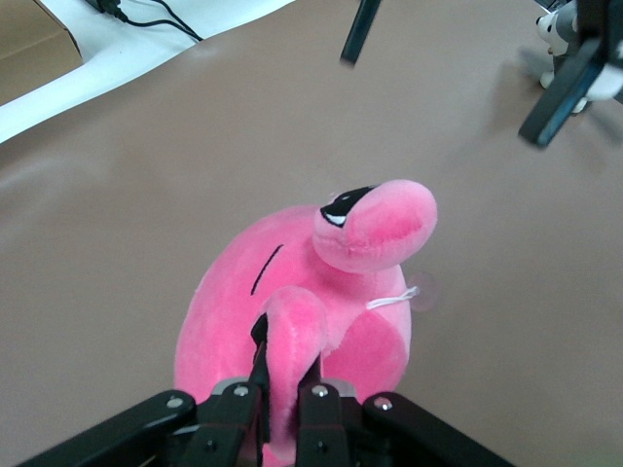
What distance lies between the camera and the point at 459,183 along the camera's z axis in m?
0.683

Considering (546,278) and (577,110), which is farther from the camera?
(577,110)

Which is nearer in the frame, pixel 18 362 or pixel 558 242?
pixel 18 362

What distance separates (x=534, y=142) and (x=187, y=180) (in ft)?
1.593

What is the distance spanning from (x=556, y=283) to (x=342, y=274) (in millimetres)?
565

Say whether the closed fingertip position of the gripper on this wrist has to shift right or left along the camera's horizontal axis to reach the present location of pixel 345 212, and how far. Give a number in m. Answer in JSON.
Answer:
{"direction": "right", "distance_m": 0.028}

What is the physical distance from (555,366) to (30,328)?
0.737 m

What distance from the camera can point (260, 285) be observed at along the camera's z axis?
236 millimetres

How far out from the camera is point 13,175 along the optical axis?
0.546 metres

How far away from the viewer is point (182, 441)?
10.7cm

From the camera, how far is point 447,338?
0.560 metres

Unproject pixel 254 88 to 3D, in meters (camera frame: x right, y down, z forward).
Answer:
(-0.110, -0.274, 0.689)

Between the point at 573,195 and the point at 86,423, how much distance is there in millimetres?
871

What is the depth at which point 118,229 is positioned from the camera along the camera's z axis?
1.778ft

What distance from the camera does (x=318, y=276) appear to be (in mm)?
226

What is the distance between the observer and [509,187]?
0.699 m

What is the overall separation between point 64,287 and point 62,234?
7.8 centimetres

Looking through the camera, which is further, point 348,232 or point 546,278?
point 546,278

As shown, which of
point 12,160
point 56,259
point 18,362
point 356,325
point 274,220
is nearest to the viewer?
point 356,325

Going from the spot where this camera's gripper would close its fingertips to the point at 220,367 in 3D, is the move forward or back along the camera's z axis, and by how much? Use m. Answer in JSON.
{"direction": "forward", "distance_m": 0.048}

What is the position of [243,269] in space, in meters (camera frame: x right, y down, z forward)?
(-0.046, 0.021, 0.248)

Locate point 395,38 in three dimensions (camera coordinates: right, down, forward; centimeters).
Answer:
(17.7, -43.4, 81.5)

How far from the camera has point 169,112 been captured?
637 mm

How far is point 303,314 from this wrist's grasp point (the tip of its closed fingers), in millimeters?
29

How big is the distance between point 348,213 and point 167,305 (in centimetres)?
38.8

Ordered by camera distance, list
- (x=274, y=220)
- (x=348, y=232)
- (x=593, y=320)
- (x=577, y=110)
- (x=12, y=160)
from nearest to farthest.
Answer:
(x=348, y=232)
(x=274, y=220)
(x=12, y=160)
(x=593, y=320)
(x=577, y=110)

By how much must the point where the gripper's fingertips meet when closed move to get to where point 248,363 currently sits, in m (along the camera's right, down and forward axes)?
(-0.027, 0.009, 0.048)
